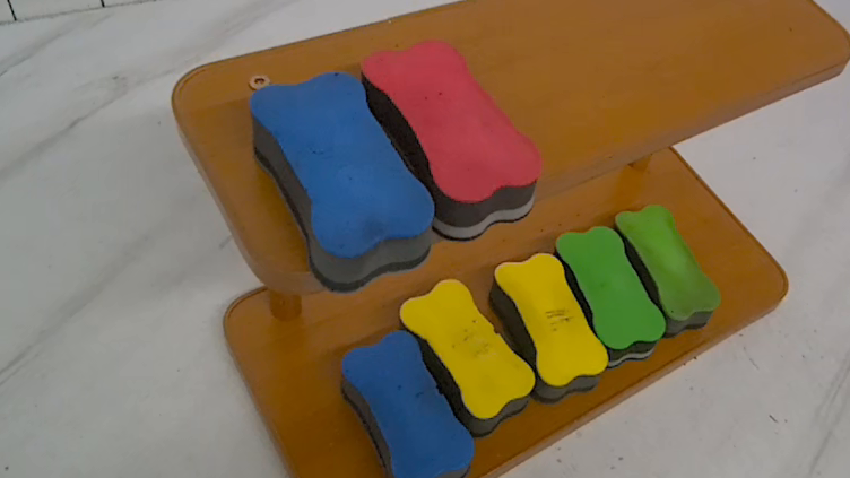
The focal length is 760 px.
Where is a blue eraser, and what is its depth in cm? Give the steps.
Pixel: (422, 443)
Opposite edges: (369, 433), (444, 397)
Size in the image = √((444 − 369)² + (433 − 397)²) = 83 px
Actual size ≈ 3.6 cm
Depth = focal length × actual size / size in the image = 760 × 3.6 / 83 = 33.0 cm
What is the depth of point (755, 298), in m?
0.44
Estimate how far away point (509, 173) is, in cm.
24.2
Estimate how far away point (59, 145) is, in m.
0.42
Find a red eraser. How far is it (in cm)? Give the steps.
Pixel: (451, 132)
Opposite edges: (412, 48), (503, 220)
Size in the image = √((503 − 412)² + (220 − 48)²) = 195 px
Actual size ≈ 6.8 cm
Depth = focal length × actual size / size in the image = 760 × 6.8 / 195 = 26.5 cm
